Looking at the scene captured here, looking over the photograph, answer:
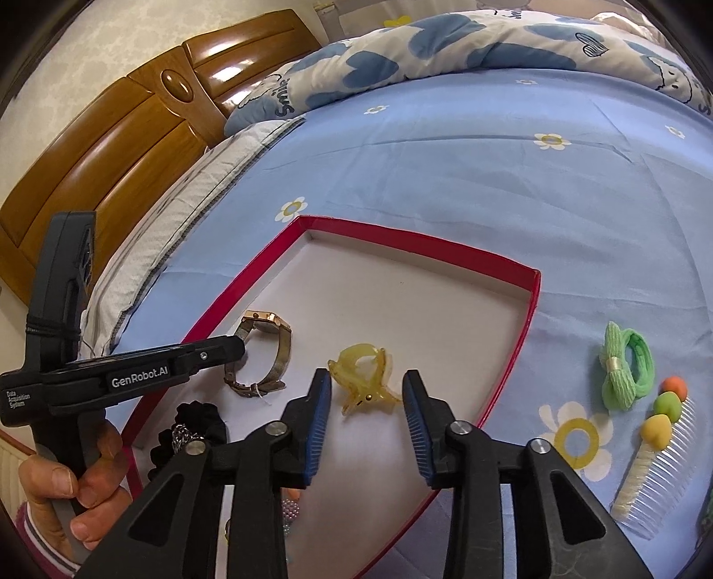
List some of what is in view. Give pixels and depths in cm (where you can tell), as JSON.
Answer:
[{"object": "clear comb", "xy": [655, 458]}, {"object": "green hair tie", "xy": [624, 372]}, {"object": "red box", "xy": [530, 305]}, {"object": "blue bedsheet", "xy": [446, 177], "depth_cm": 23.4}]

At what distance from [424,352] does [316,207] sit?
212 mm

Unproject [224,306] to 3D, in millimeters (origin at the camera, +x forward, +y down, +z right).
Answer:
(217, 1, -119)

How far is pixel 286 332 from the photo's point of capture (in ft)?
0.61

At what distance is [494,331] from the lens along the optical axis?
0.459 feet

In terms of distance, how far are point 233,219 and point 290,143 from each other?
0.26 m

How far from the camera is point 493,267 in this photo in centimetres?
14.5

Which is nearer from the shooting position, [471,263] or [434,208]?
[471,263]

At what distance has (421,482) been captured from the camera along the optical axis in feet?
0.36

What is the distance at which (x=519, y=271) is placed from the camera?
132 millimetres

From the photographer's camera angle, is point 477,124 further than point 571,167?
Yes

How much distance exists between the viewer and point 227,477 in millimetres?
63

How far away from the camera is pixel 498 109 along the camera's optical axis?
0.947 feet

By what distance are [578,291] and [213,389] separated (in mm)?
269

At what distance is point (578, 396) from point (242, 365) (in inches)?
8.71

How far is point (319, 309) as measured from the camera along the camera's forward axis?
200mm

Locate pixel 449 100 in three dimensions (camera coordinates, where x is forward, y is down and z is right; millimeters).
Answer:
(356, -351, 149)

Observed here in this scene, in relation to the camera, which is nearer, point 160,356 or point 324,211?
point 160,356
